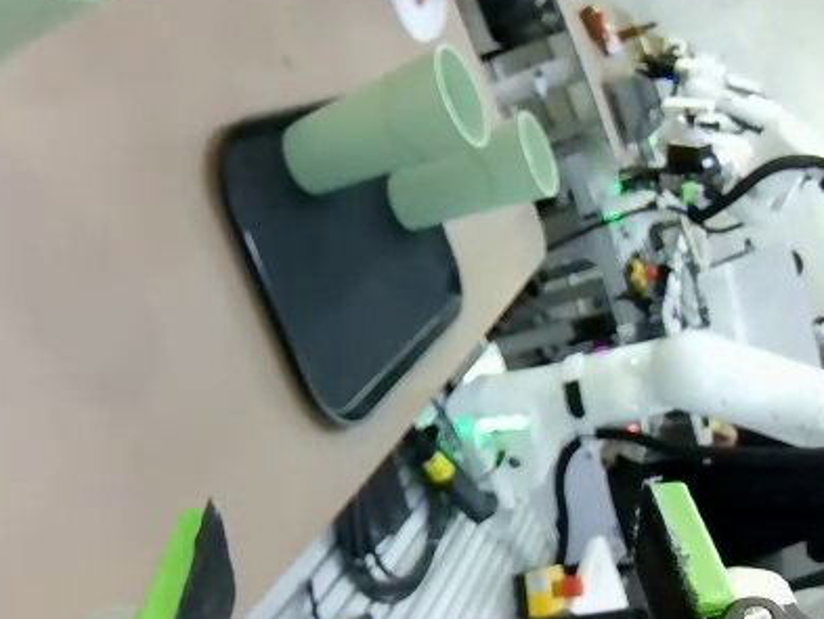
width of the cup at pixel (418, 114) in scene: 68 millimetres
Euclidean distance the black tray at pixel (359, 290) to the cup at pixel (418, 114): 194 millimetres
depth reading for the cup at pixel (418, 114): 565 millimetres
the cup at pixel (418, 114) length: 171 millimetres
